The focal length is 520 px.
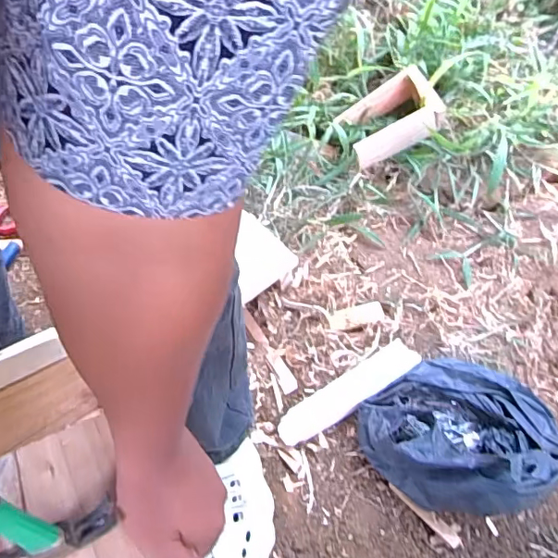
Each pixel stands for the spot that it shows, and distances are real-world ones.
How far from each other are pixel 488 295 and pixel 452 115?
0.429m

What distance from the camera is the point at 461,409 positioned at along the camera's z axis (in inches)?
31.69

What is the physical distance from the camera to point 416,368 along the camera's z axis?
2.649ft

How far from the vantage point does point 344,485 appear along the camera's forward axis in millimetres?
769

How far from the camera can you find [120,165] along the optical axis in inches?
6.49

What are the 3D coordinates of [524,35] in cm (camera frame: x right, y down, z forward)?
(59.4, -58.9, 123.0)

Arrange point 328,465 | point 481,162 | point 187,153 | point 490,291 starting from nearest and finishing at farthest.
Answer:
point 187,153 → point 328,465 → point 490,291 → point 481,162

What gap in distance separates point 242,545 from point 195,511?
11.61 inches

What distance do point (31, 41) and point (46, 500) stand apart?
39.4 centimetres

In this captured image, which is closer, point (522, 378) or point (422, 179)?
point (522, 378)

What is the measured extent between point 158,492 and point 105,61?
34.4 cm

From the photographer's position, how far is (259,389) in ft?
2.783

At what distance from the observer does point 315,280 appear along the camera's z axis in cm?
93.2

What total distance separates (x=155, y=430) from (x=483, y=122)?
3.058 ft

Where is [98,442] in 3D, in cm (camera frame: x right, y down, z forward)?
(-15.6, 14.1, 45.2)

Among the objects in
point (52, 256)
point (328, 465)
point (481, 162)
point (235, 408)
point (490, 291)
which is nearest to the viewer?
point (52, 256)

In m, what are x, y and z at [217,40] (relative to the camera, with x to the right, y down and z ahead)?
(-0.017, -0.065, 0.139)

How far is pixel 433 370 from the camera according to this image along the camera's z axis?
81.9cm

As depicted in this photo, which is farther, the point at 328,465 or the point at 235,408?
the point at 328,465

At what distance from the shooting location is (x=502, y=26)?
4.104 feet

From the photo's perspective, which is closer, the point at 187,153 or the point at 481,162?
the point at 187,153

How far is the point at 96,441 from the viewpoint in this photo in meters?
0.453

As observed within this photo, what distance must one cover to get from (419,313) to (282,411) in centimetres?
28.8
